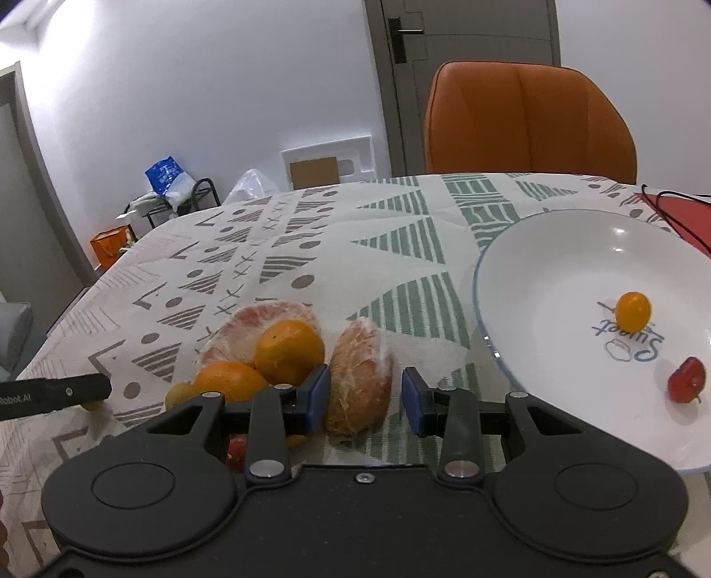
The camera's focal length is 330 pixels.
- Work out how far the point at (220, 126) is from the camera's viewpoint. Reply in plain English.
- I'd estimate 58.0 inches.
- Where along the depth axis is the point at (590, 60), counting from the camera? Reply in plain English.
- Roughly 32.8 inches from the viewpoint.
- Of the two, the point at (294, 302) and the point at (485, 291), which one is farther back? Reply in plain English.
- Looks like the point at (294, 302).
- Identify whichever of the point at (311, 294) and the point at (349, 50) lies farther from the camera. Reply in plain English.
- Probably the point at (349, 50).
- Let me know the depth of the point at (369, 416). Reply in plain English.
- Somewhere near 5.9 inches.
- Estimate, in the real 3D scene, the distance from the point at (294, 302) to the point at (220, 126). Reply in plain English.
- ~66.9 inches
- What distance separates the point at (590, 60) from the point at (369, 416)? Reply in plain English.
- I get 58.9 inches.
